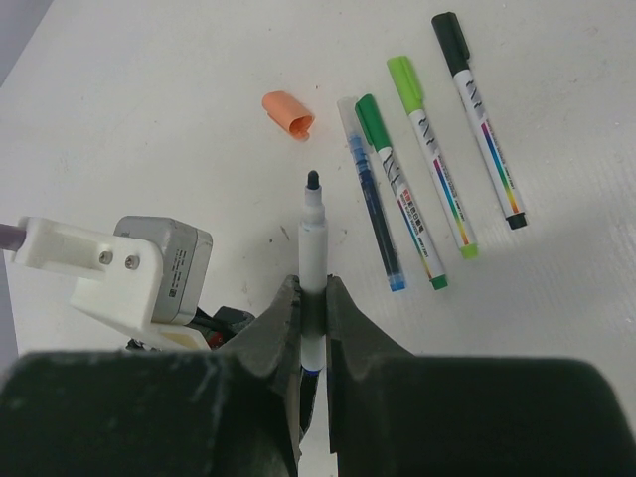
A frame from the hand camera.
Prompt: Can you see whether pixel <195, 253> or pixel <576, 100> is farther from the camera?
Response: Pixel <576, 100>

Prompt: How far back is pixel <146, 147> relative to pixel <203, 326>, as seen by the camera? In inches, please.
Response: Approximately 8.7 inches

Prompt: How far does pixel <488, 287> lie from the point of view of this shot? In inches, please.
Response: Approximately 9.1 inches

Prompt: distance from camera to pixel <1, 126>? In inches, please.
Response: Approximately 26.5 inches

Prompt: So how far away from us is pixel <542, 88> in this picture? In inches, please.
Response: Approximately 8.5 inches

